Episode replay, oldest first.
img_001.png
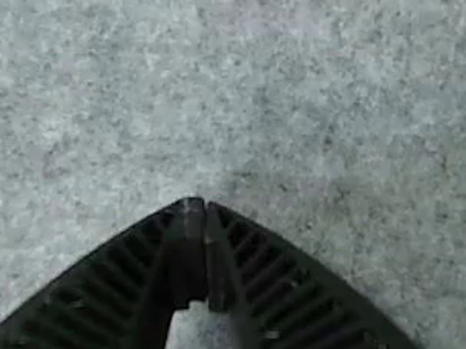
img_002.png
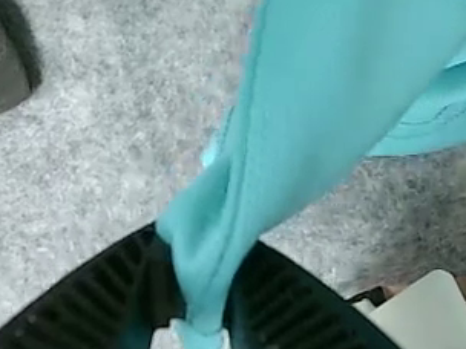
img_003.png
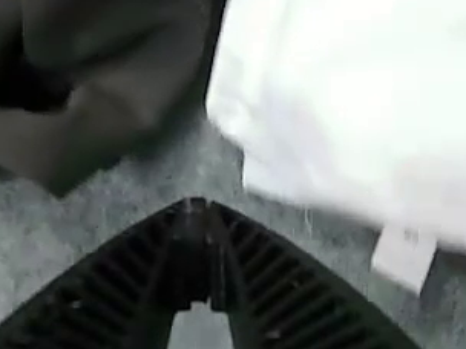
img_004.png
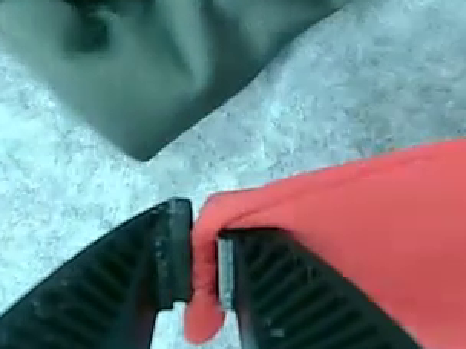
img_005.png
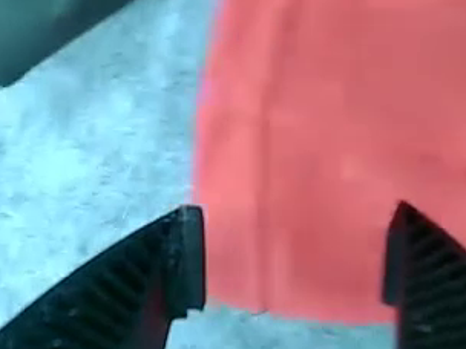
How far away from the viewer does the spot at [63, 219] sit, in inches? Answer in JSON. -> {"result_in": 7.2}
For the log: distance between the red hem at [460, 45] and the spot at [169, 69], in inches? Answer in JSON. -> {"result_in": 2.7}
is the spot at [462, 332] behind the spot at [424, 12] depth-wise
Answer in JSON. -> {"result": false}
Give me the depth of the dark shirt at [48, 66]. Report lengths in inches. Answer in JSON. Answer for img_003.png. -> {"result_in": 8.0}
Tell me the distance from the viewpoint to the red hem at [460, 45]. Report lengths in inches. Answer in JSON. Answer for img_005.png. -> {"result_in": 6.3}
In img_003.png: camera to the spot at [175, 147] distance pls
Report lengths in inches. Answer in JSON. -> {"result_in": 8.7}
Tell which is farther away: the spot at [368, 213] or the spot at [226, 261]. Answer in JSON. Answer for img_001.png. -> {"result": "spot at [368, 213]"}
